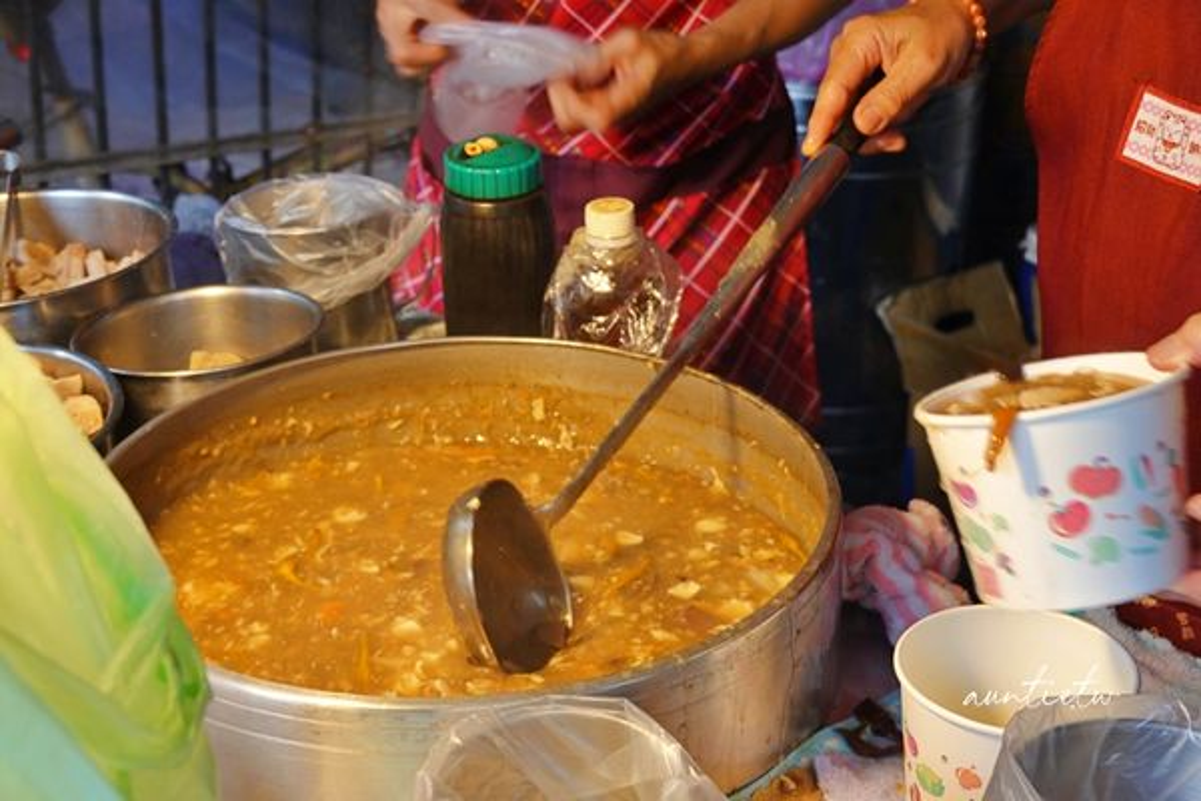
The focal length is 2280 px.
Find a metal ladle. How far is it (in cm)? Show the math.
Position in the image: (515, 533)
Edge pixels: (463, 633), (851, 105)
Apparent size = √((851 - 463)² + (633 - 105)²) = 655 px
Actual size ≈ 42.0 cm
Depth = focal length · actual size / apparent size = 2280 · 42.0 / 655 = 146.2 cm
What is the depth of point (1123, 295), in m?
1.68
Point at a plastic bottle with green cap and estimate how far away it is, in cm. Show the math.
Position in the image: (495, 237)
Edge pixels: (493, 135), (497, 335)
Apparent size = √((497 - 493)² + (335 - 135)²) = 200 px
Actual size ≈ 14.6 cm
Depth = focal length · actual size / apparent size = 2280 · 14.6 / 200 = 166.4 cm
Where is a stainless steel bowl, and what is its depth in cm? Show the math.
Position in the image: (191, 329)
Edge pixels: (73, 349), (321, 313)
Apparent size = √((321 - 73)² + (349 - 313)²) = 251 px
Actual size ≈ 19.1 cm
Depth = focal length · actual size / apparent size = 2280 · 19.1 / 251 = 173.5 cm
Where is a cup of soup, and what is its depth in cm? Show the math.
Position in the image: (1065, 479)
Edge pixels: (941, 389), (1185, 565)
Apparent size = √((1185 - 941)² + (565 - 389)²) = 301 px
Actual size ≈ 16.4 cm
Depth = focal length · actual size / apparent size = 2280 · 16.4 / 301 = 124.2 cm
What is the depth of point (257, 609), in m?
1.52
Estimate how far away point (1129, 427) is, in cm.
122.1
